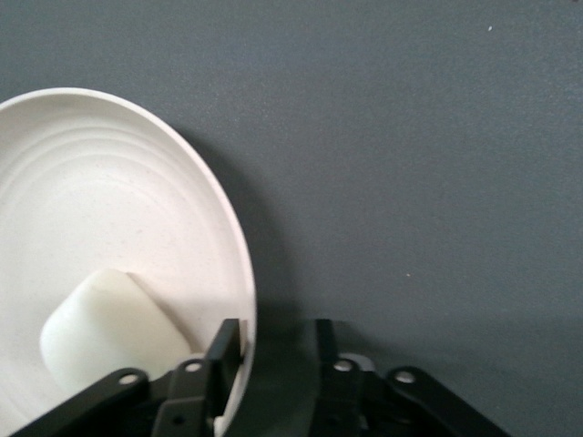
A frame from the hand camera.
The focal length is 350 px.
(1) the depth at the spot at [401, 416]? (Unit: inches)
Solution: Approximately 4.0 in.
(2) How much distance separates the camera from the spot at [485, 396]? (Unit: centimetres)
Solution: Approximately 15.0 cm.
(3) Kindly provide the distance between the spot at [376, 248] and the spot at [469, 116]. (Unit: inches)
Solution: Approximately 2.7 in.
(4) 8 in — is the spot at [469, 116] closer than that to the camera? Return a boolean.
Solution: True
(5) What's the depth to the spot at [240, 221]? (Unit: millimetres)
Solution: Approximately 172 mm.
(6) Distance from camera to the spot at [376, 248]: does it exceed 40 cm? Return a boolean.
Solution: False
